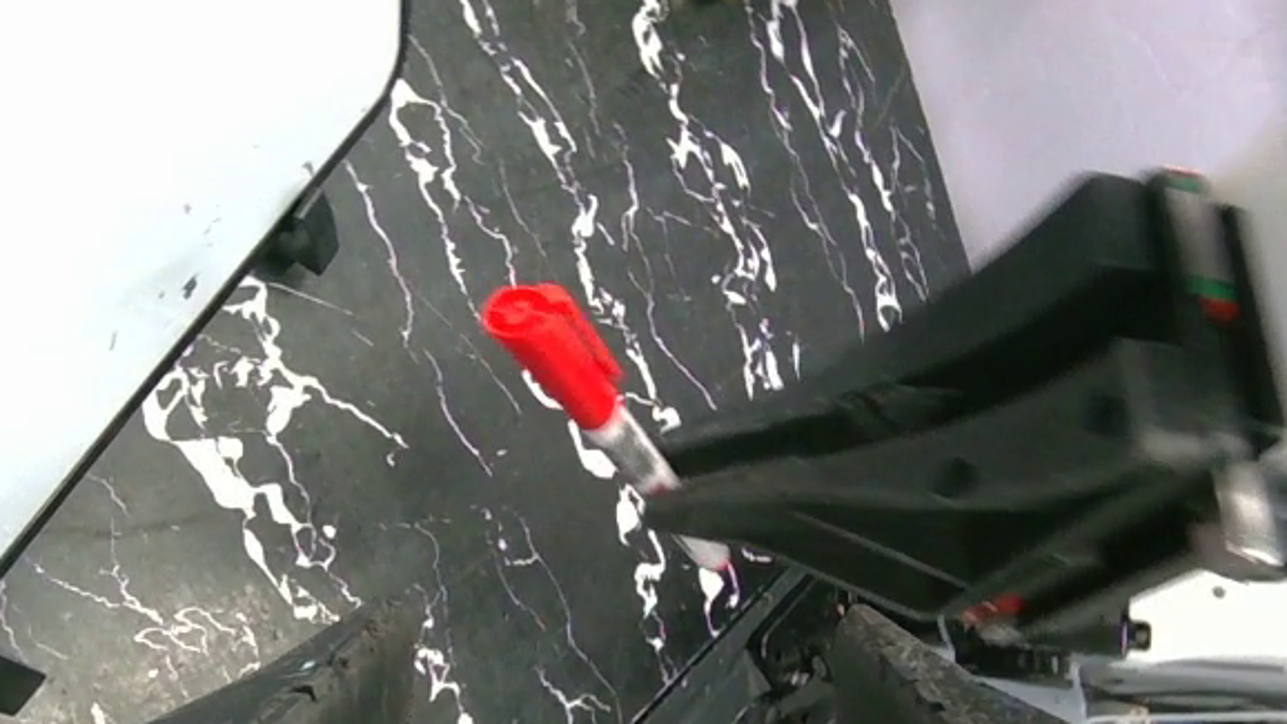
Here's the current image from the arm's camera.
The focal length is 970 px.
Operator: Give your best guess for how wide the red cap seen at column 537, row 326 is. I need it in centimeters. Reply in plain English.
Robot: A grasp on the red cap seen at column 537, row 326 requires a jaw opening of about 1.4 cm.
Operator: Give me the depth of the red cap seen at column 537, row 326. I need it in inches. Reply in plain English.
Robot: From the lens, the red cap seen at column 537, row 326 is about 6.9 in away.
